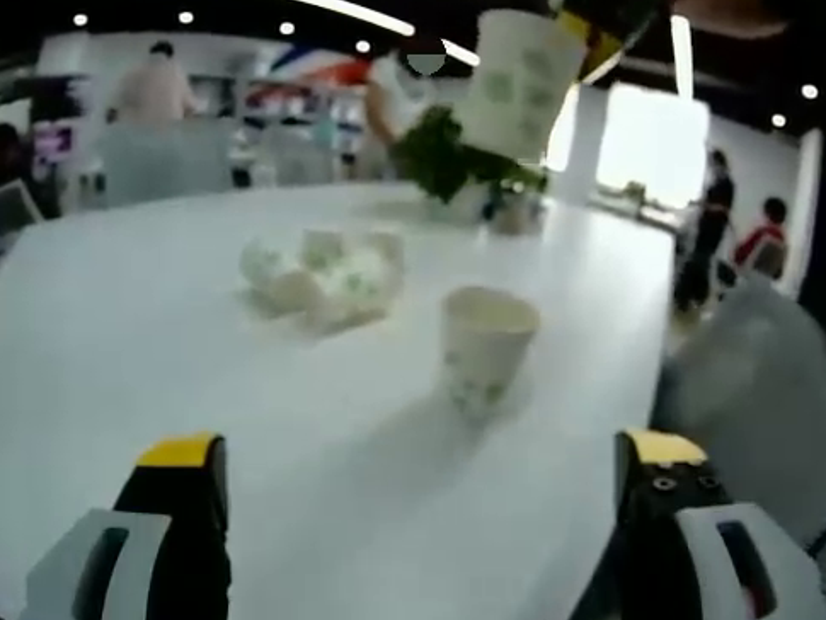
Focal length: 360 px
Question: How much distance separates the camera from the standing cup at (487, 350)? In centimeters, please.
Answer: 23.1 centimeters

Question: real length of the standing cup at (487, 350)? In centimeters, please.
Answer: 9.4 centimeters

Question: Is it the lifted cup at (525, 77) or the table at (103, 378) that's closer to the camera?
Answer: The lifted cup

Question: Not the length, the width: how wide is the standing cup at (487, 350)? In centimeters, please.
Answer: 5.8 centimeters

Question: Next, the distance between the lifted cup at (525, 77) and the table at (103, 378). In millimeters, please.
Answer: 386 millimeters

